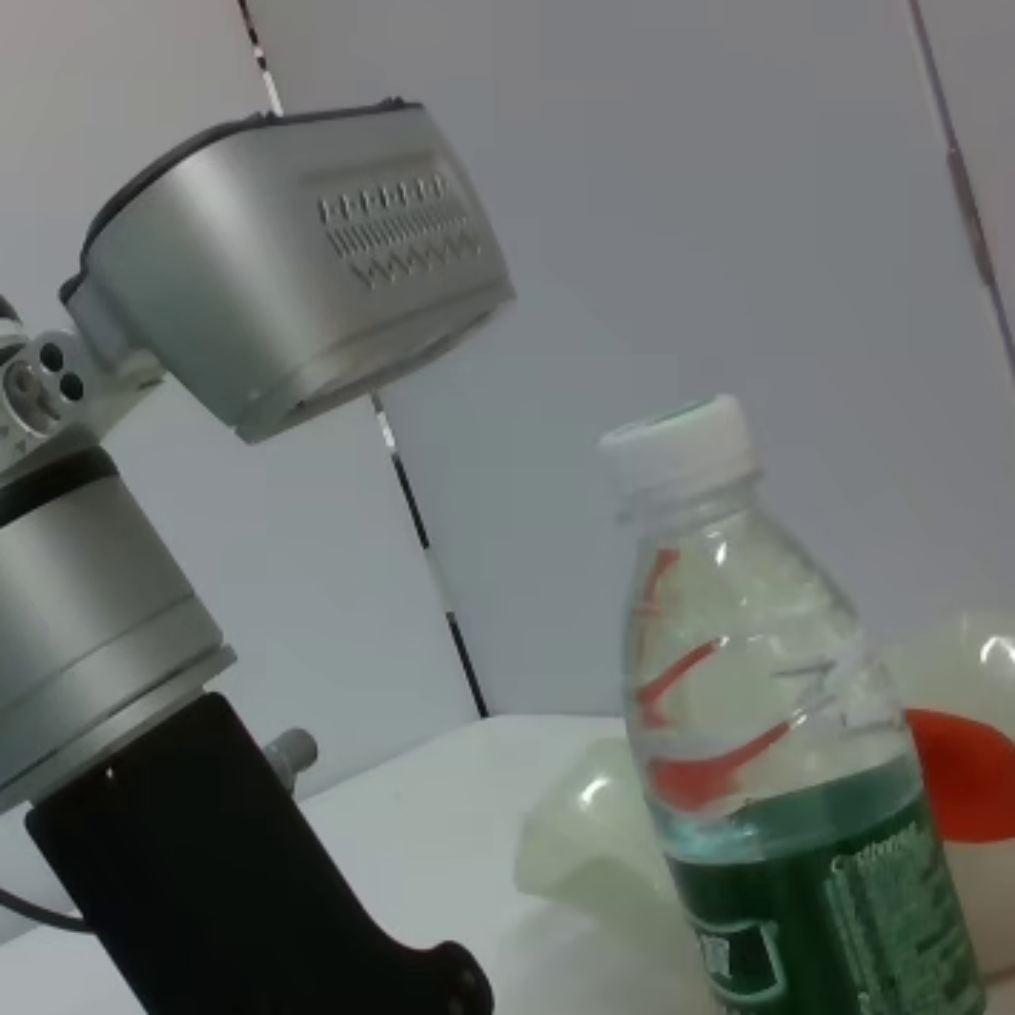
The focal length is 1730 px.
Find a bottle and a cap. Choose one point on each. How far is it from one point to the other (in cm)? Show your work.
Bottle: pixel (784, 787), depth ≈ 37.2 cm
Cap: pixel (687, 453), depth ≈ 36.9 cm
Offset across the image ≈ 7.5 cm
Depth offset = 37.2 - 36.9 = 0.3 cm
Total distance = sqrt(offset across the image^2 + depth offset^2) = sqrt(7.5^2 + 0.3^2) = 7.5 cm
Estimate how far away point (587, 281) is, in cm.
77.0
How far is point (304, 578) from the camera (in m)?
0.94
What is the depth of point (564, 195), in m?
0.76
